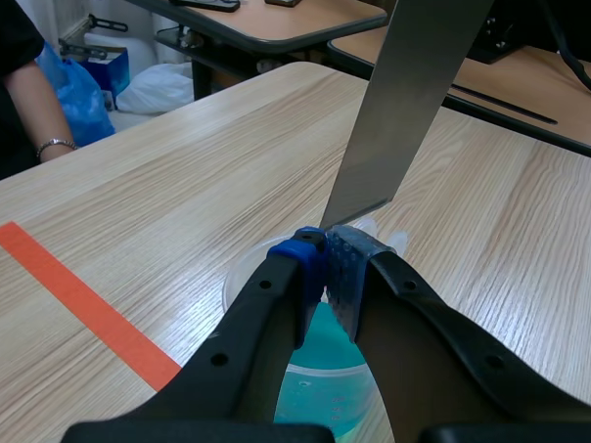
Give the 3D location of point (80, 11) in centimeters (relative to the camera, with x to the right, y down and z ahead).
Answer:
(-105.9, -103.9, 189.4)

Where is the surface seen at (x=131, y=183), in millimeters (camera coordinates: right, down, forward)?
(-164, -38, 385)

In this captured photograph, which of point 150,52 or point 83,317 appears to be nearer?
point 83,317

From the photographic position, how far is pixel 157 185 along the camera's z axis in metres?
0.39

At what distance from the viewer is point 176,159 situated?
1.383 feet

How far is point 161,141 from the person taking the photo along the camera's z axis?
448 millimetres

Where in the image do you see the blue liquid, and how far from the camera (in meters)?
[316,380], 0.157 meters

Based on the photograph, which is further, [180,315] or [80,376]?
[180,315]

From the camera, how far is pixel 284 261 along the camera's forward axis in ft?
0.33

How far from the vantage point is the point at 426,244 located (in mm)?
353

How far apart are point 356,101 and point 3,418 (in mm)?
529

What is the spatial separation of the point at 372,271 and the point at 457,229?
1.018 ft

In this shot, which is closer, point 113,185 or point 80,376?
point 80,376

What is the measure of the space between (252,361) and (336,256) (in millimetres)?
49

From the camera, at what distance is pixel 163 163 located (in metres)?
0.41

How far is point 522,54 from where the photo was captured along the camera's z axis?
829 mm

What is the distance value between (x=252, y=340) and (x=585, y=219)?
460mm

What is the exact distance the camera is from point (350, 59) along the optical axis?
2.364 feet
